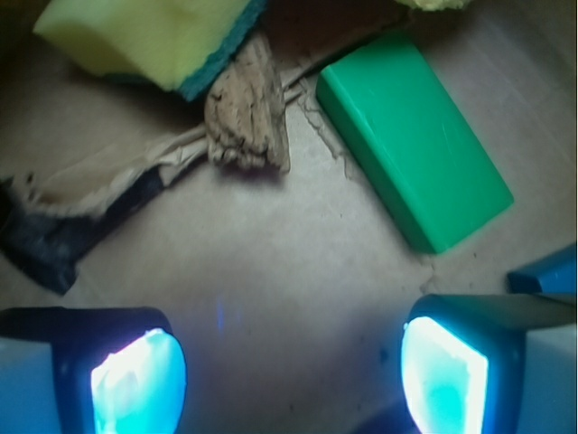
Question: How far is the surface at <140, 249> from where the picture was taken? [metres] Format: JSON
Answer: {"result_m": 0.09}

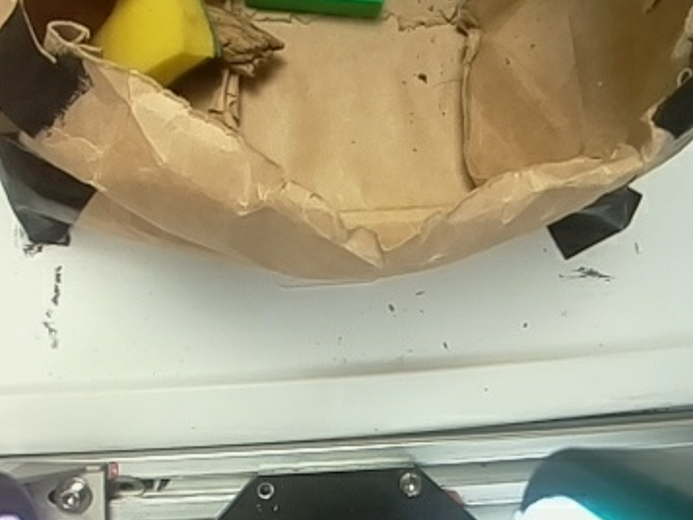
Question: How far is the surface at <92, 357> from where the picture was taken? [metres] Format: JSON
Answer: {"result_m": 0.27}

